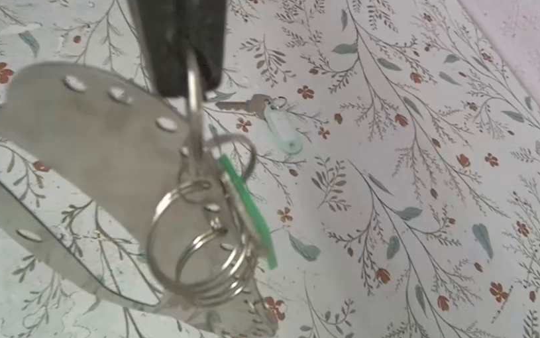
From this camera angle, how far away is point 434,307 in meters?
0.35

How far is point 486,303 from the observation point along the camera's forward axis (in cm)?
36.5

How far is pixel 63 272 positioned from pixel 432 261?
0.27 metres

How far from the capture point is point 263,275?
12.57 inches

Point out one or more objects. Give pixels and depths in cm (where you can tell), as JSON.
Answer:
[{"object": "keyring", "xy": [99, 124]}, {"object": "wire ring", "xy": [194, 98]}, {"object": "white-tagged key", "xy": [278, 129], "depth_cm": 39.0}]

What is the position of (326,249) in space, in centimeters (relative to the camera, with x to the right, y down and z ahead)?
(4.5, 5.6, 34.5)

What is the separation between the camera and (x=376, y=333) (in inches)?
12.74

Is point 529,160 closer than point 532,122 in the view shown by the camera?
Yes

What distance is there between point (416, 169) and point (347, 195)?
0.284 ft

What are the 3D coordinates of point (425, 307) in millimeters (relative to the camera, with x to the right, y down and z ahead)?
(121, 99, 345)

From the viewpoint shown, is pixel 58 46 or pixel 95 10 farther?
pixel 95 10

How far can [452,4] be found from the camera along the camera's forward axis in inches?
23.91

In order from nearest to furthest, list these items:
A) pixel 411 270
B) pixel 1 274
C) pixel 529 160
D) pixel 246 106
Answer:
pixel 1 274, pixel 411 270, pixel 246 106, pixel 529 160

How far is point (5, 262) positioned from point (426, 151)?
13.91 inches

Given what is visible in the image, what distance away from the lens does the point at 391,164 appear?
16.14 inches

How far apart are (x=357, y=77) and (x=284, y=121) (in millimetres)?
113

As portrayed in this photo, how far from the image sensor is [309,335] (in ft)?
1.01

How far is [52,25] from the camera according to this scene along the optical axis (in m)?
0.38
